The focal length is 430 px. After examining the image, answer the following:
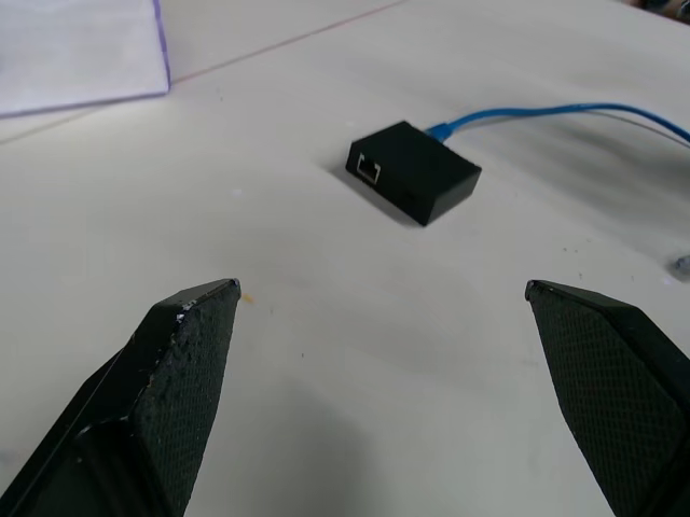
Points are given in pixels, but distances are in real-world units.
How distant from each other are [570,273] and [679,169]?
160mm

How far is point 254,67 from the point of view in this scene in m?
0.279

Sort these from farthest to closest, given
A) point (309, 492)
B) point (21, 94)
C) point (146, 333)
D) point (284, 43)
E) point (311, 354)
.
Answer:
point (284, 43) > point (21, 94) > point (311, 354) > point (309, 492) > point (146, 333)

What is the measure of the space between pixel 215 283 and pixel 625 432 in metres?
0.083

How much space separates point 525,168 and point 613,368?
0.205m

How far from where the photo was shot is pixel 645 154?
0.286m

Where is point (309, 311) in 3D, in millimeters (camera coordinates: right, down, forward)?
(-13, 18, 151)

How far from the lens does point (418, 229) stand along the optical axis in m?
0.203

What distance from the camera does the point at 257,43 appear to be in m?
0.303

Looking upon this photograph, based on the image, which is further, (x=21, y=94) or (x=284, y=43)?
(x=284, y=43)

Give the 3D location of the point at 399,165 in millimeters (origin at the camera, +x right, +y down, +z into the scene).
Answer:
(26, -47, 208)

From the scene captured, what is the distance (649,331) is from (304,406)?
90 mm

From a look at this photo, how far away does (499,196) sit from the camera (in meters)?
0.231

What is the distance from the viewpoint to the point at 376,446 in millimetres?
124

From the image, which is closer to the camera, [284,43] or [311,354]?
[311,354]

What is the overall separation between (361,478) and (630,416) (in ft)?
0.244

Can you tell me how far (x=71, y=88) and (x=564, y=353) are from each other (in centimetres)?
23.7

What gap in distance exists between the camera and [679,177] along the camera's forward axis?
27.6 cm

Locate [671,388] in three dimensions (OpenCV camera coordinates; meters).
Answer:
(0.046, 0.018, 0.059)

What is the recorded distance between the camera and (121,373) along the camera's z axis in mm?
61

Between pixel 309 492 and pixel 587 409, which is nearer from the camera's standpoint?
pixel 587 409

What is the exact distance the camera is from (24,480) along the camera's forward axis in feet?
0.170

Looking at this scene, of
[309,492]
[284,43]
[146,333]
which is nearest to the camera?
[146,333]
